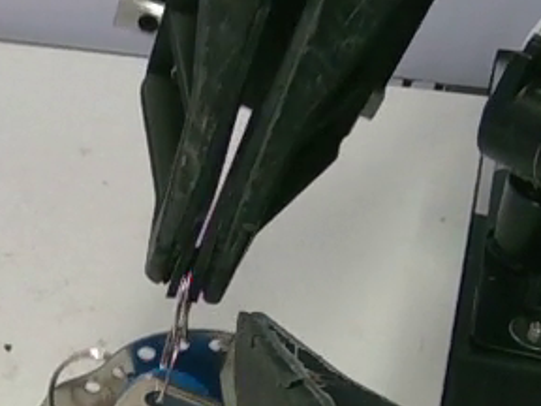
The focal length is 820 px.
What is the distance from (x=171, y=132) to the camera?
21.3cm

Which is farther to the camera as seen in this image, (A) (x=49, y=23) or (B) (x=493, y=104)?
(A) (x=49, y=23)

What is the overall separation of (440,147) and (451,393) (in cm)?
26.9

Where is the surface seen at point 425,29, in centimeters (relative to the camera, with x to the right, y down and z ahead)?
(14.5, -16.8, 84.1)

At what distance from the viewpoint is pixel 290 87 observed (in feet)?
0.59

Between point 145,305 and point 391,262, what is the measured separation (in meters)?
0.17

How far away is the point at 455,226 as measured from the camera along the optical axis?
63.0 centimetres

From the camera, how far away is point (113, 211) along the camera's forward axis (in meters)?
0.64

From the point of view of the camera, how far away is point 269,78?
18.7 cm

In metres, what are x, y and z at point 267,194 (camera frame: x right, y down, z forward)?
(-0.001, -0.002, 0.179)

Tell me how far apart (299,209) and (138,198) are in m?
0.13

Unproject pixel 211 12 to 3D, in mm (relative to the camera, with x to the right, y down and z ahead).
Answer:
(-13, -41, 179)

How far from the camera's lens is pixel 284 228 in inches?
24.42

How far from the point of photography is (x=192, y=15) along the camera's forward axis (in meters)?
0.21

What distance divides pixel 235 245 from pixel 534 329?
0.40 meters

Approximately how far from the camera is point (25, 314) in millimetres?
536

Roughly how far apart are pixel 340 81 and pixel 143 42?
770mm

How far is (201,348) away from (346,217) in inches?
17.76

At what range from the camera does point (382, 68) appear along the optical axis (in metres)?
0.22
